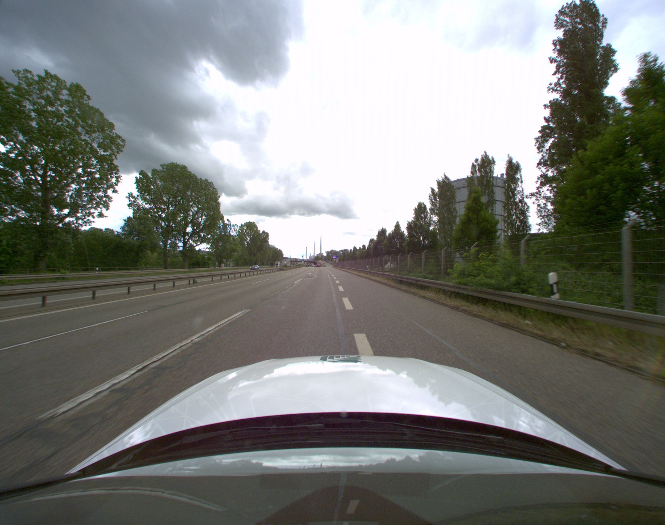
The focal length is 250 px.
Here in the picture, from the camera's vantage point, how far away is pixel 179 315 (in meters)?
7.51

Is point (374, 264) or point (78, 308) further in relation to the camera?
point (374, 264)

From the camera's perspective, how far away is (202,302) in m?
10.2

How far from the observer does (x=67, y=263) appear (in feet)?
120

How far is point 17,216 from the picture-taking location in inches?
1029

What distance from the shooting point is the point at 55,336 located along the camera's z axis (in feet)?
17.8

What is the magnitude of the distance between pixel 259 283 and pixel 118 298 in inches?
371

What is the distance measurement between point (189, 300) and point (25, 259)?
103ft

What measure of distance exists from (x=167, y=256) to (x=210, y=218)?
13696 millimetres

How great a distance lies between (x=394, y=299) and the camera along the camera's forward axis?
416 inches

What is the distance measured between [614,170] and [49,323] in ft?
50.4

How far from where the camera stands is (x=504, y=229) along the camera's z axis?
29846 millimetres

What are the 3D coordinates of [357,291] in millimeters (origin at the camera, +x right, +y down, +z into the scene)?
(1094, 1649, 13723)

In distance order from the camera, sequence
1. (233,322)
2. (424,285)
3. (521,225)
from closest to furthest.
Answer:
1. (233,322)
2. (424,285)
3. (521,225)

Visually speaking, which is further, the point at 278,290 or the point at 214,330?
the point at 278,290

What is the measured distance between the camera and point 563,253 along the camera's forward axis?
24.0 meters

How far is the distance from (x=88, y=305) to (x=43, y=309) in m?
1.14

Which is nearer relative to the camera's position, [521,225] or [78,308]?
[78,308]

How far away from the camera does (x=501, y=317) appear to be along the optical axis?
20.5ft

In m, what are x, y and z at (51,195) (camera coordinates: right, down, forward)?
(-31.06, -7.00, 27.10)

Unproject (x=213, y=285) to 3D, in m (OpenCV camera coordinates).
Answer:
(-9.42, 1.86, 18.90)

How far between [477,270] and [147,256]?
178 ft

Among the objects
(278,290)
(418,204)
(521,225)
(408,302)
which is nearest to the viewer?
(408,302)
